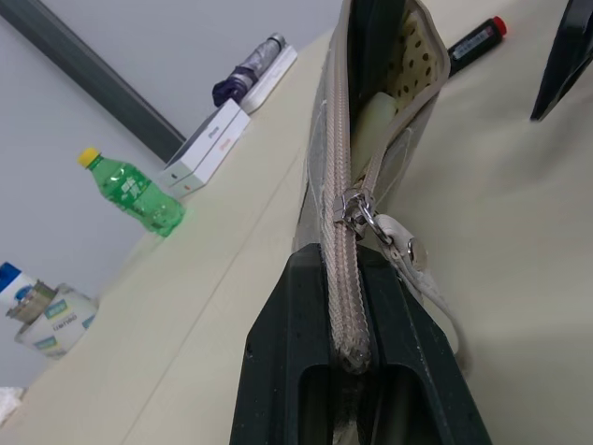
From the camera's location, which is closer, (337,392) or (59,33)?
(337,392)

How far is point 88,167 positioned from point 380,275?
1.673ft

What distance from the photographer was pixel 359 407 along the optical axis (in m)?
0.066

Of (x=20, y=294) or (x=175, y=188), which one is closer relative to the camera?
(x=20, y=294)

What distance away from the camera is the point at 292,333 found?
0.200 ft

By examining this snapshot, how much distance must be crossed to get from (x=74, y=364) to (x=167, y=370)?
9.36 inches

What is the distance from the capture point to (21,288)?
0.468 meters

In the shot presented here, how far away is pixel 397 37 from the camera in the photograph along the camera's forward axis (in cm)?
12.6

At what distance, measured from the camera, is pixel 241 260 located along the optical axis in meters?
0.317

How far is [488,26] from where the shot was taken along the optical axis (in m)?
0.259

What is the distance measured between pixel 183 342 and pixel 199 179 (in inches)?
12.77

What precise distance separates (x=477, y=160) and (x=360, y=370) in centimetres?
16.2

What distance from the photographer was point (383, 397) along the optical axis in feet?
0.193

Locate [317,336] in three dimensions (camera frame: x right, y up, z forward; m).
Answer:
(0.003, -0.019, 0.060)

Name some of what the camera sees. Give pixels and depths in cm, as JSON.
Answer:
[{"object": "red marker", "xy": [474, 40], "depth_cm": 26.3}]

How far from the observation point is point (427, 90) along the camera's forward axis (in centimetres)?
11.9

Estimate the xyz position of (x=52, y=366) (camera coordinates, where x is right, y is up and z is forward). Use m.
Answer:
(-0.327, -0.193, 0.489)

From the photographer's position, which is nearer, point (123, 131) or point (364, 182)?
point (364, 182)
